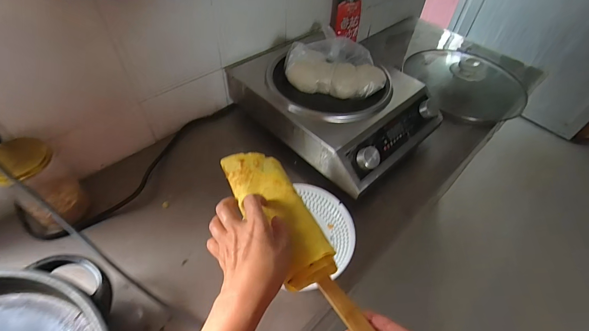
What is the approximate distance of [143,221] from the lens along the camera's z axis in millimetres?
565

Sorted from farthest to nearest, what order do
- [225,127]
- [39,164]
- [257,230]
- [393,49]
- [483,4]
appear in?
[483,4] → [393,49] → [225,127] → [39,164] → [257,230]

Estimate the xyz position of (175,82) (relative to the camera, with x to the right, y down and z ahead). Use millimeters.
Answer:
(-254, -178, 633)

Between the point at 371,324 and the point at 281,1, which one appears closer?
the point at 371,324

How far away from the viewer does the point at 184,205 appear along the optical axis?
59.2 cm

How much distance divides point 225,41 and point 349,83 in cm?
28.8

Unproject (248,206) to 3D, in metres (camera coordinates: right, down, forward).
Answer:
(-0.055, 0.049, 0.350)

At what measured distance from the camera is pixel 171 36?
570 millimetres

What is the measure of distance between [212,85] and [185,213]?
30.8 centimetres

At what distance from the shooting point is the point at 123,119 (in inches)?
23.53

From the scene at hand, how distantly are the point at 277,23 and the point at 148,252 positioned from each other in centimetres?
57.8

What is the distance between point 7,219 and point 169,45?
0.43 m

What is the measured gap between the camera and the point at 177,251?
0.52 meters

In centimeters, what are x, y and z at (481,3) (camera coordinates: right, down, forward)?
(116.2, -100.9, 184.2)

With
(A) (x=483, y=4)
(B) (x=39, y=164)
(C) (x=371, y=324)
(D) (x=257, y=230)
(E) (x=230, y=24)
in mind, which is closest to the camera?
(D) (x=257, y=230)

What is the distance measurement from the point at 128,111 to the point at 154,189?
166 mm

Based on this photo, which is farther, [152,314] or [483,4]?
[483,4]

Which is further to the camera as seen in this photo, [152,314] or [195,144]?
[195,144]

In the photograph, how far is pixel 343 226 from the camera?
0.55m

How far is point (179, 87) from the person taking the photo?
25.46 inches

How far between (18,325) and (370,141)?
58.9 centimetres

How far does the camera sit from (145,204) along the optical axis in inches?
23.33

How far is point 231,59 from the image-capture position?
2.278ft
